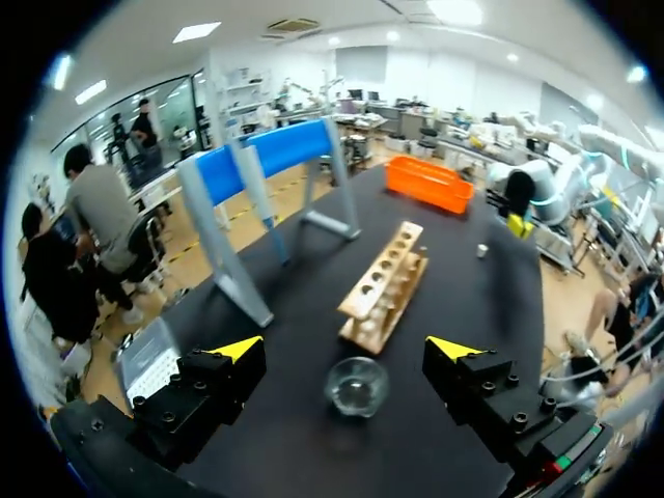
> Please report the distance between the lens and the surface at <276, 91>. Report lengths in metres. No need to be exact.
3.70 m.
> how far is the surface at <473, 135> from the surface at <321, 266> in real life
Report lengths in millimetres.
2254 mm.
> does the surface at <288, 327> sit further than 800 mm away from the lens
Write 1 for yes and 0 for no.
0
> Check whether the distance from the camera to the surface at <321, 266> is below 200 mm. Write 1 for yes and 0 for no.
0
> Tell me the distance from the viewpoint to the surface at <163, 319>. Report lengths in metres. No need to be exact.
0.33 m.
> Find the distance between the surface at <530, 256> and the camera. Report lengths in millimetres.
484 mm.
